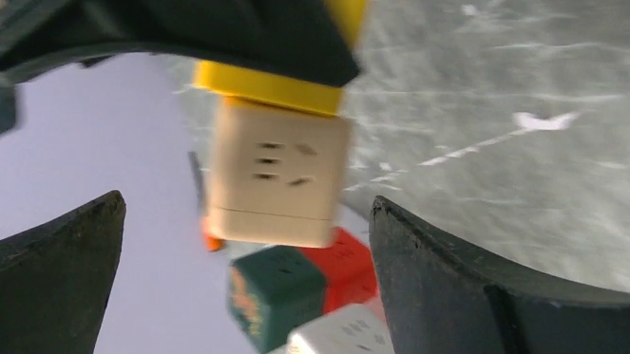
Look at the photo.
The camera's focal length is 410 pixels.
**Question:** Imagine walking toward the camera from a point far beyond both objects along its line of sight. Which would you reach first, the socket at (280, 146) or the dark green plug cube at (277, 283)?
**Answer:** the dark green plug cube

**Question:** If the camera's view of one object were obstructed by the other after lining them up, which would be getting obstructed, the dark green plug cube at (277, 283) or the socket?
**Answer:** the dark green plug cube

